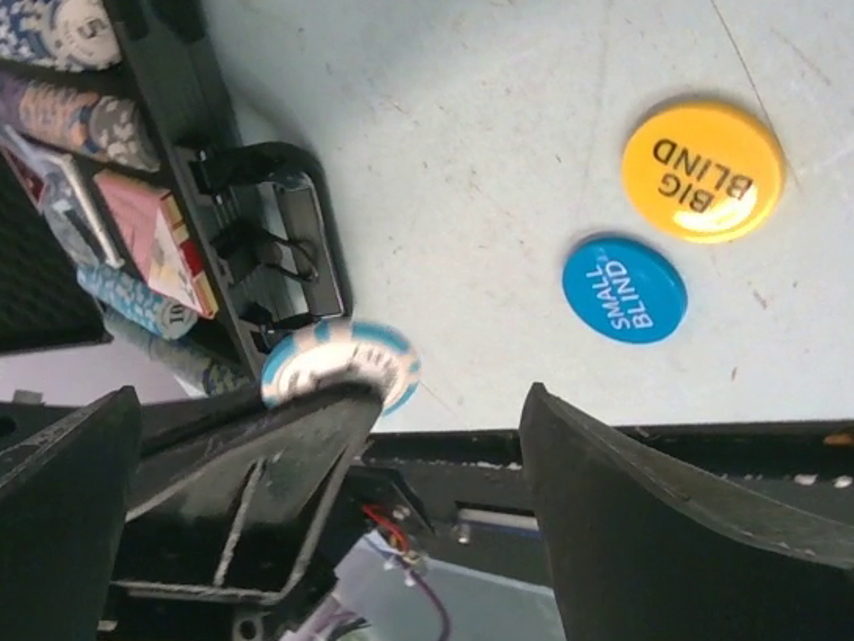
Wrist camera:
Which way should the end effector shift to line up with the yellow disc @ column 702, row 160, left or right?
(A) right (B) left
(A)
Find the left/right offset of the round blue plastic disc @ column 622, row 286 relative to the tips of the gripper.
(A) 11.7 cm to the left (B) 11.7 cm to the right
(B)
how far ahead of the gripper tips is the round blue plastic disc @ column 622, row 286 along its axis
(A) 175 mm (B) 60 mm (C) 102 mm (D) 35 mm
(C)
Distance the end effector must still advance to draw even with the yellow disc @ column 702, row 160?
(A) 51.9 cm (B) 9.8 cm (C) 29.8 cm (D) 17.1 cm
(B)
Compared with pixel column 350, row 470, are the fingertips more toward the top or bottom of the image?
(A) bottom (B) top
(B)
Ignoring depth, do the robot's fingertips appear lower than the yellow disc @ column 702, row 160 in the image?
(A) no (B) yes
(B)
